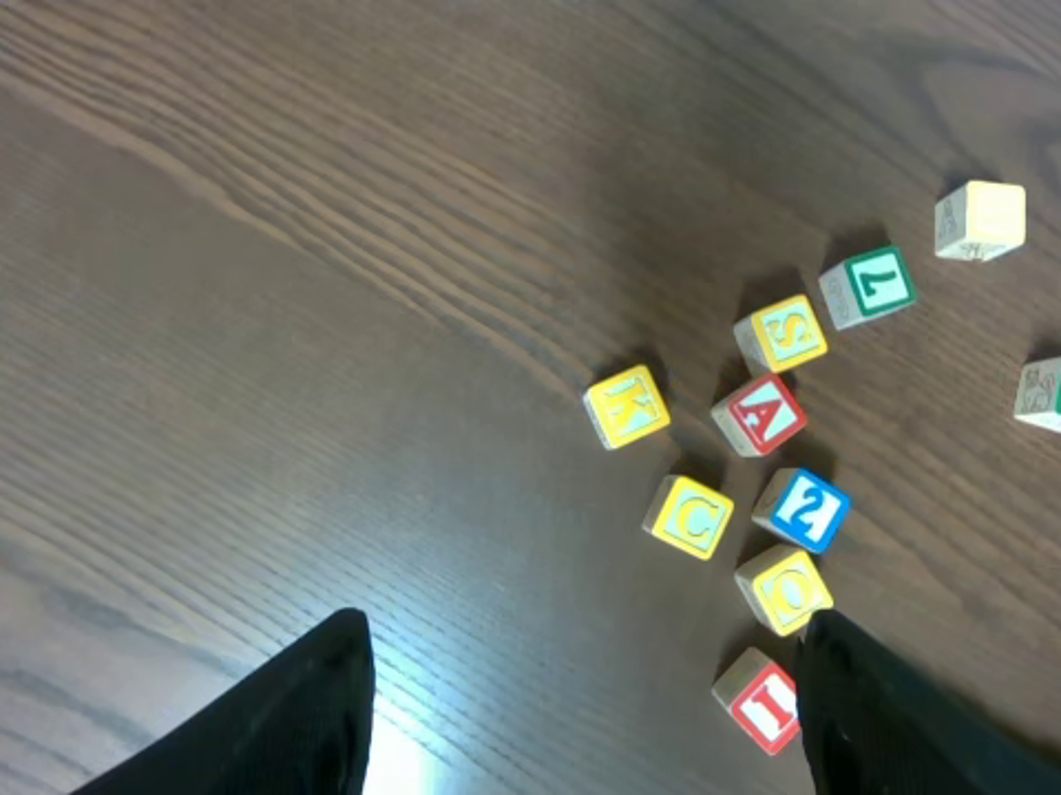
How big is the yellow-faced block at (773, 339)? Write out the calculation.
Actual size ≈ 3.6 cm
Endpoints: (744, 352), (815, 322)
Apparent size = √((815 − 744)² + (352 − 322)²) = 77 px
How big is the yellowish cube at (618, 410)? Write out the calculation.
Actual size ≈ 3.2 cm
Endpoints: (592, 423), (657, 393)
Apparent size = √((657 − 592)² + (423 − 393)²) = 72 px
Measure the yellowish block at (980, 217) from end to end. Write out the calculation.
Actual size ≈ 3.8 cm
Endpoints: (980, 182), (980, 259)
Apparent size = 259 − 182 = 77 px
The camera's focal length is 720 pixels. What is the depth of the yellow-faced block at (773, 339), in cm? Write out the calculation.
Distance from the camera = focal length × actual size / apparent size = 720 × 3.6 / 77 = 33.7 cm
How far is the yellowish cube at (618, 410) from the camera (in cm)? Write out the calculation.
Distance from the camera = focal length × actual size / apparent size = 720 × 3.2 / 72 = 32.0 cm
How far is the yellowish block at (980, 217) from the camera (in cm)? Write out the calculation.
Distance from the camera = focal length × actual size / apparent size = 720 × 3.8 / 77 = 35.5 cm
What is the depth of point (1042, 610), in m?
0.366
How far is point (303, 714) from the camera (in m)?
0.073
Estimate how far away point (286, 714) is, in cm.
6.9
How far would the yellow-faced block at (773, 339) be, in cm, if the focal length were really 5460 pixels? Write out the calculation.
Distance from the camera = focal length × actual size / apparent size = 5460 × 3.6 / 77 = 255.3 cm
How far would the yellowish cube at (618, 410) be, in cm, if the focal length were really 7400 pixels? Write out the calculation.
Distance from the camera = focal length × actual size / apparent size = 7400 × 3.2 / 72 = 328.9 cm
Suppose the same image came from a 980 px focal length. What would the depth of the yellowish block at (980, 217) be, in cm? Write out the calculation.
Distance from the camera = focal length × actual size / apparent size = 980 × 3.8 / 77 = 48.4 cm
